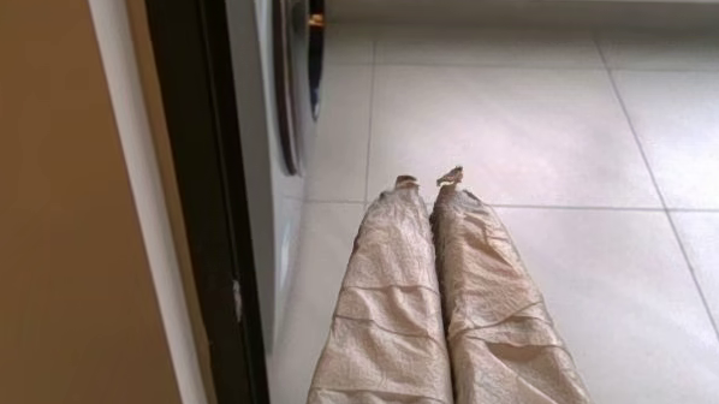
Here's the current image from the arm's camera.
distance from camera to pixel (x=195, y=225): 19.2 inches
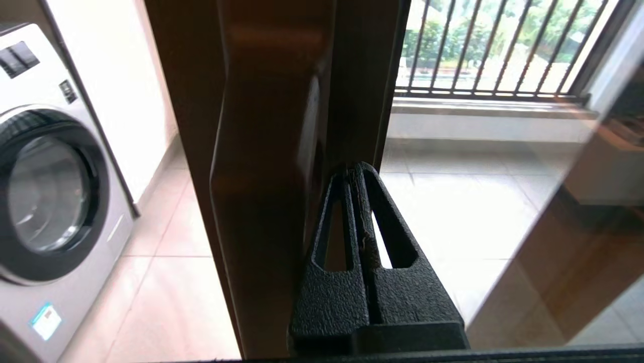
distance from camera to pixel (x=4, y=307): 28.0 inches
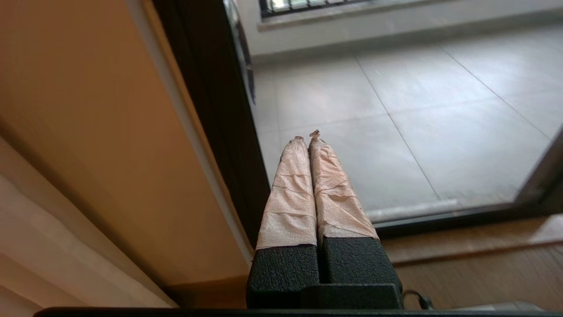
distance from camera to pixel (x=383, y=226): 34.5 inches
